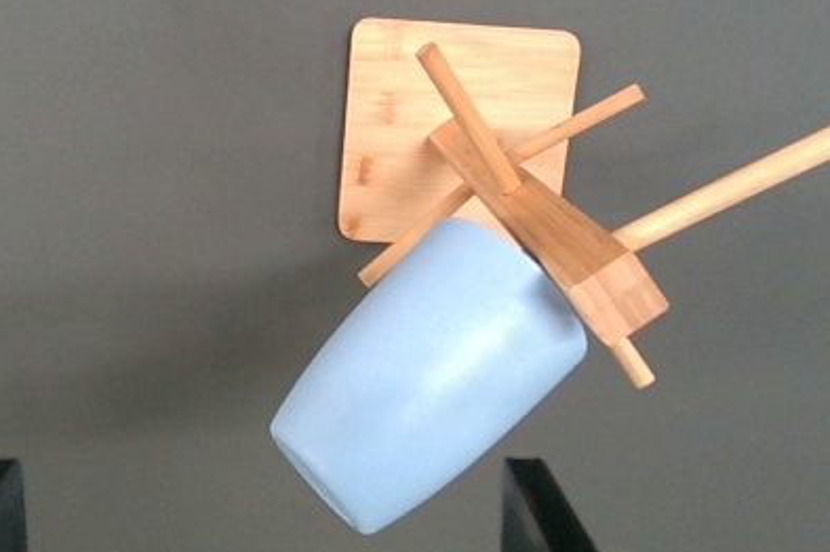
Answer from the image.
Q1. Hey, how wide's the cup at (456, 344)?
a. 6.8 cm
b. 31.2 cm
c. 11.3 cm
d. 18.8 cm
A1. a

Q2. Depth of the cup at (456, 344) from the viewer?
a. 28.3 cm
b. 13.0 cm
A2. a

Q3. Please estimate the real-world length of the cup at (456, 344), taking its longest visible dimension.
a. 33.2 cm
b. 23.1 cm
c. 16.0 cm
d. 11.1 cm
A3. d

